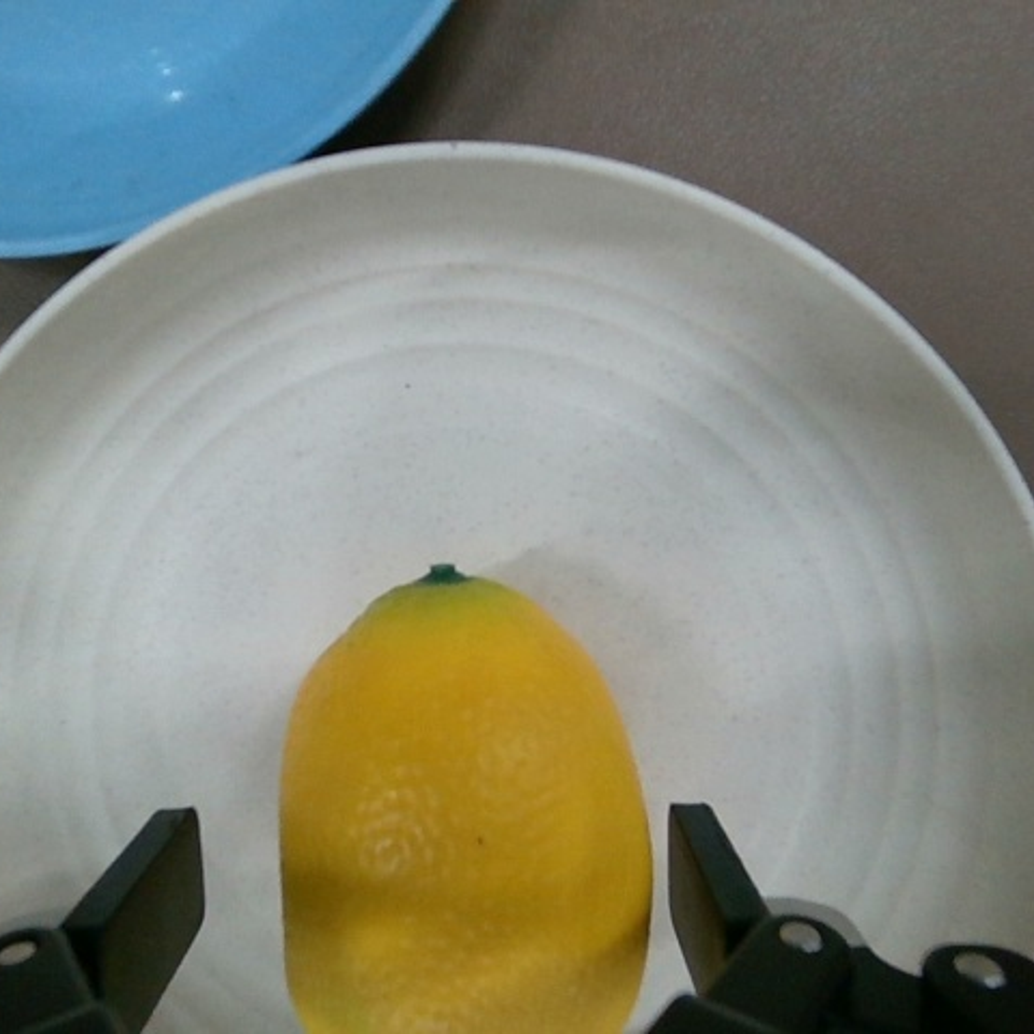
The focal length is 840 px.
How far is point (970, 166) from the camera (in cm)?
16.5
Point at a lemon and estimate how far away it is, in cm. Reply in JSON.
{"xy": [459, 815], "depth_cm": 11.5}
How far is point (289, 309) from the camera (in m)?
0.158
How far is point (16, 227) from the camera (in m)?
0.151
